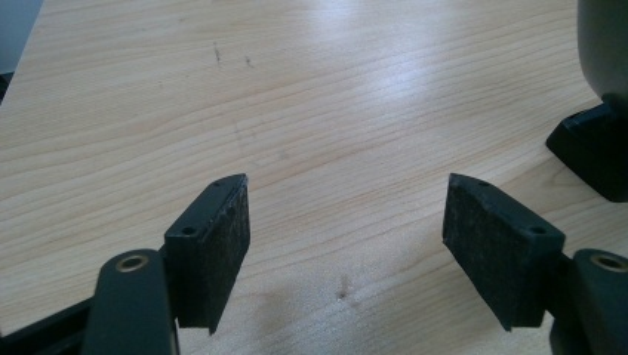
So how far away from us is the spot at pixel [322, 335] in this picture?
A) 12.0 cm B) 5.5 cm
A) 12.0 cm
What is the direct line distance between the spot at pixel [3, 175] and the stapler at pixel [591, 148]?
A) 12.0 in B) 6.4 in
A) 12.0 in
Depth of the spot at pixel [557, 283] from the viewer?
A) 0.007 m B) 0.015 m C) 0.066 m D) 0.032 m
C) 0.066 m
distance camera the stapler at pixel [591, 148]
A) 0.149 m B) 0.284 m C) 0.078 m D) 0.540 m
A) 0.149 m
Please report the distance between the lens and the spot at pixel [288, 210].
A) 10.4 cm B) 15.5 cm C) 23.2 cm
B) 15.5 cm
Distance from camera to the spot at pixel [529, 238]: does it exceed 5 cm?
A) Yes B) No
A) Yes
